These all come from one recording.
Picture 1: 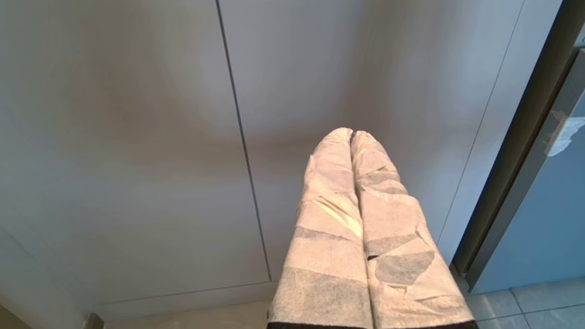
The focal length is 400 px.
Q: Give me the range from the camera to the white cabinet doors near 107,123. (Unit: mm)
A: 611 millimeters
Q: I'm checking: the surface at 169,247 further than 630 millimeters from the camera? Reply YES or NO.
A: YES
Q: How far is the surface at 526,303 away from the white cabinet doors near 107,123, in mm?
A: 1134 millimeters
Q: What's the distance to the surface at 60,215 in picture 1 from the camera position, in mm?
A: 731 millimeters
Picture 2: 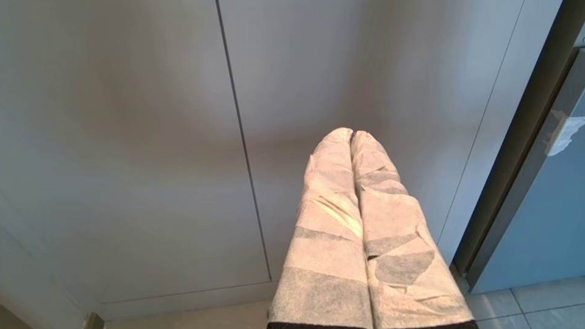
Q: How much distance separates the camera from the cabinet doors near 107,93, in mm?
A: 577 millimeters
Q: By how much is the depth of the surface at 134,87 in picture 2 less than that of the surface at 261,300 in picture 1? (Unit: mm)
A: 512 millimeters
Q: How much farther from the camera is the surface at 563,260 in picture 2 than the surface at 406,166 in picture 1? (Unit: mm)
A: 214 millimeters
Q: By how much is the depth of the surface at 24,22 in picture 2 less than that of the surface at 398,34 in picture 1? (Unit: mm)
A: 79 millimeters
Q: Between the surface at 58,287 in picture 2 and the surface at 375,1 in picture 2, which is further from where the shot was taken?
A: the surface at 58,287 in picture 2
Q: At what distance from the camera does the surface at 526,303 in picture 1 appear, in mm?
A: 1065 millimeters
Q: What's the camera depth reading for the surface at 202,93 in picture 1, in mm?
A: 600 millimeters
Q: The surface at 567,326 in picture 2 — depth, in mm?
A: 1016 millimeters
